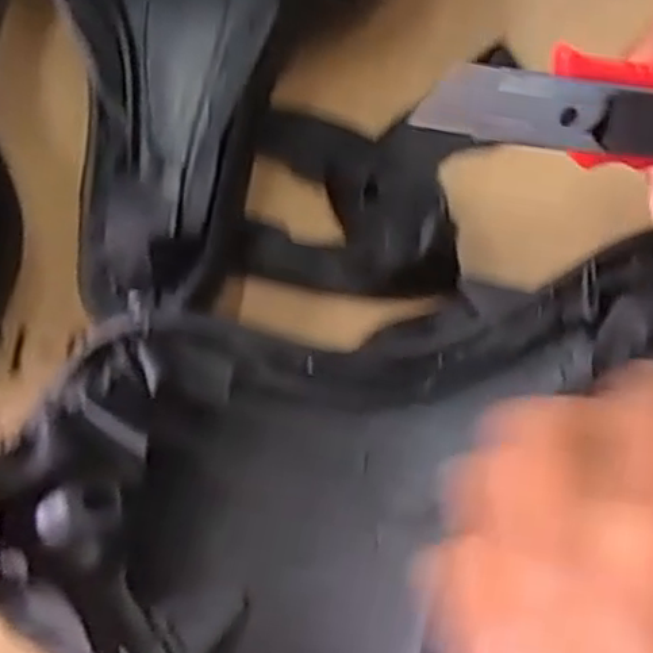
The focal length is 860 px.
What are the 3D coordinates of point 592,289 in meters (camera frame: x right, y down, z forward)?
(0.086, -0.012, 0.265)

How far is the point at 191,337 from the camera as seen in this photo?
0.871 ft

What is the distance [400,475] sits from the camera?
0.851 feet

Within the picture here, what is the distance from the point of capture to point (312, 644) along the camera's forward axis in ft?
0.814

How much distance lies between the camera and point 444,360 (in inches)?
10.54

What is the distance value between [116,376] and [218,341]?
3.5cm

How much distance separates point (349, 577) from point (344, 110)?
0.623 ft

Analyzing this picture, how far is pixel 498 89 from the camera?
0.714ft

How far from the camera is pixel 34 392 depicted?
33.8 centimetres

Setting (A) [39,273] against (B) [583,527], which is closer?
(B) [583,527]

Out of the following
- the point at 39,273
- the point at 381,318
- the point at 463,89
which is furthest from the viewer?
the point at 39,273

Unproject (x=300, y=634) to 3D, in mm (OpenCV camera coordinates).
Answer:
(-7, 91, 251)

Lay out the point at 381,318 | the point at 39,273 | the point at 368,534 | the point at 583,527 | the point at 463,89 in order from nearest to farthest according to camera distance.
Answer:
the point at 583,527, the point at 463,89, the point at 368,534, the point at 381,318, the point at 39,273

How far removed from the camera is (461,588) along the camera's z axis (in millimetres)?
187

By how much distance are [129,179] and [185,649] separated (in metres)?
0.158

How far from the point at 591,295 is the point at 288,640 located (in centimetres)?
14.1

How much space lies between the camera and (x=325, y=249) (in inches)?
13.12

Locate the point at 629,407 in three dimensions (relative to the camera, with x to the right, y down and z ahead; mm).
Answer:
(76, 20, 204)

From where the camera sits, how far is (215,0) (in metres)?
0.351

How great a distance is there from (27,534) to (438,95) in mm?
164

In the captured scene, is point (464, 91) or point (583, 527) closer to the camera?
point (583, 527)

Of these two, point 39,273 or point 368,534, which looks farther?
point 39,273

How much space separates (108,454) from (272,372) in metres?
0.052
